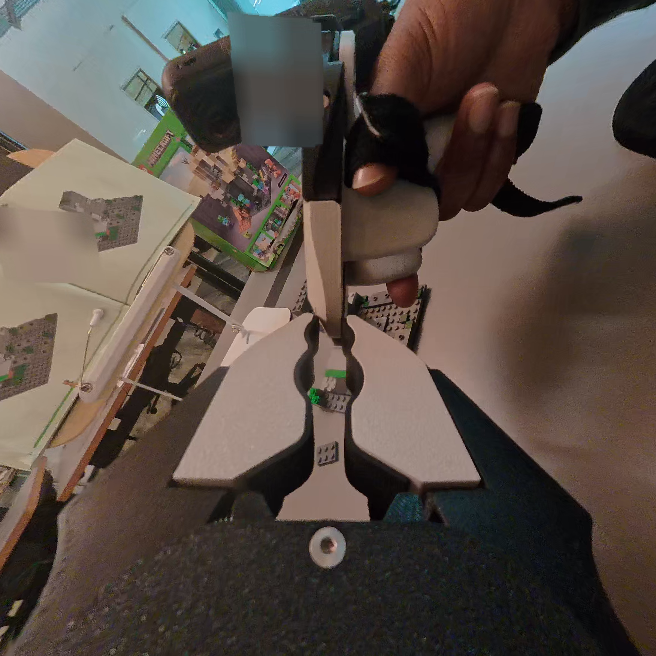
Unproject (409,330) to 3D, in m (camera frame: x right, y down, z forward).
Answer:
(0.070, 0.003, 0.258)

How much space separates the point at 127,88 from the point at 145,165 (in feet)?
17.313

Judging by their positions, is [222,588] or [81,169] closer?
[222,588]

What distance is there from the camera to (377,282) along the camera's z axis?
162 mm

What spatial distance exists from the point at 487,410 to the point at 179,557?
0.192m

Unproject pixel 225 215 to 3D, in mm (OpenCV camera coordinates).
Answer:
(-185, -202, 559)

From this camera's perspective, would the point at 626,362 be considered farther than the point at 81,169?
No

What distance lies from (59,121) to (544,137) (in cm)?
553.1

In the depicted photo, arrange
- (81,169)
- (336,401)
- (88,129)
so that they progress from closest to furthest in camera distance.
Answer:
(336,401) < (81,169) < (88,129)

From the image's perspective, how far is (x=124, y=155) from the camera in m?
4.178

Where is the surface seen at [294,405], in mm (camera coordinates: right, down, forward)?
(-9, 21, 80)

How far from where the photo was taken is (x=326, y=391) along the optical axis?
1.013 feet

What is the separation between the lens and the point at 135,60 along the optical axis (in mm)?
4265

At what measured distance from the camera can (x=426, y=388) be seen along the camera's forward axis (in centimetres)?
8.6

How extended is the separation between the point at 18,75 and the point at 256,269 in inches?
203.36

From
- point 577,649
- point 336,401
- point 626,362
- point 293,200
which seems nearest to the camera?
point 577,649

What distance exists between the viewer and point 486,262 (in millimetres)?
247

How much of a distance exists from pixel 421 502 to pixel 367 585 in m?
0.020

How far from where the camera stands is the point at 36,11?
3.642 m

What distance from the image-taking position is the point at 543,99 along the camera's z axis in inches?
11.46

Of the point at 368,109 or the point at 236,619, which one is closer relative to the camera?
the point at 236,619

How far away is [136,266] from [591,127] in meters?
0.476

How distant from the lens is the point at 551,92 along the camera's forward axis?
0.287 metres
